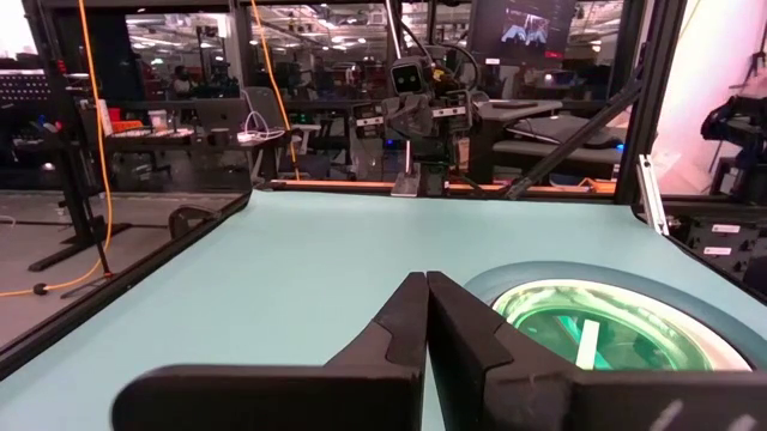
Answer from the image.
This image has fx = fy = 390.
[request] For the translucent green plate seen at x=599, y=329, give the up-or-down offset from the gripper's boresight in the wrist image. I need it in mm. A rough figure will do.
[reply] 157 down
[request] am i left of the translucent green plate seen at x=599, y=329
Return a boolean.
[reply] True
